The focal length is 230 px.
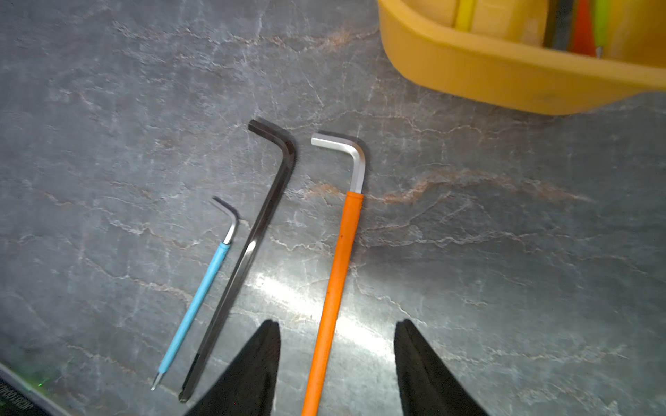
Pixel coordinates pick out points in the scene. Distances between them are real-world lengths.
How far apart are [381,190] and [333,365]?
11.8 cm

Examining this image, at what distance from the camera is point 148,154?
18.9 centimetres

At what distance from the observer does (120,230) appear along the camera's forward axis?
193mm

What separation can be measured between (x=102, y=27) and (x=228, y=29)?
11.8 cm

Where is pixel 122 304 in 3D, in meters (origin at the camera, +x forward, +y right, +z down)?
(0.192, -0.172, 0.077)

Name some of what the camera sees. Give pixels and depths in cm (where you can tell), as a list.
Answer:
- black L-shaped key [251, 245]: 16.9 cm
- thin blue key [202, 295]: 17.5 cm
- orange-sleeved hex key [339, 259]: 15.5 cm
- yellow storage box [468, 72]

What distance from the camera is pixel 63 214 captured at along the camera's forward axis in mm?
202

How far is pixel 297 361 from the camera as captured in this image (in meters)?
0.168

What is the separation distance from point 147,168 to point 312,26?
0.543ft

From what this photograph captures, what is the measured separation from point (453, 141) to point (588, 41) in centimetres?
8.3

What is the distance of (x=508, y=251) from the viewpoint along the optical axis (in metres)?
0.148

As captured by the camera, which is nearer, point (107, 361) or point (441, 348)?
point (441, 348)

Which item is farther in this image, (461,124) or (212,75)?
(212,75)

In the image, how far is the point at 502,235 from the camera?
0.148 meters

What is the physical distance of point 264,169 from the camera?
0.569 ft

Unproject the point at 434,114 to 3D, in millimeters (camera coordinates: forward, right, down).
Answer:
(155, 68, -56)

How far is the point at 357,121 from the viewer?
16.3cm
